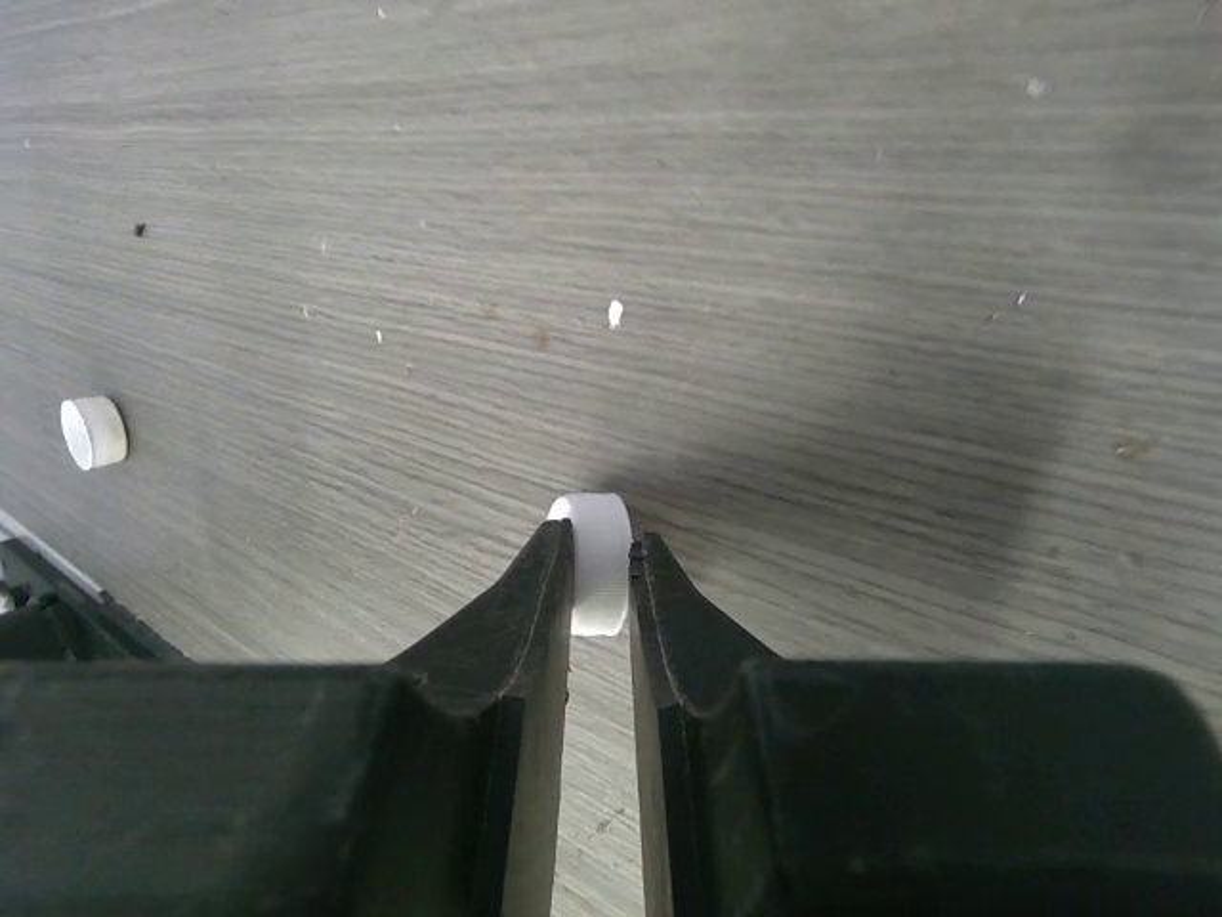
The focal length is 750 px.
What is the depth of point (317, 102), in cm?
19.8
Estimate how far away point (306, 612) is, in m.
0.263
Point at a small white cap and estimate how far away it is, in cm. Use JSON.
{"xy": [96, 434], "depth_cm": 31.2}
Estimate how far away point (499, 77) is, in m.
0.161
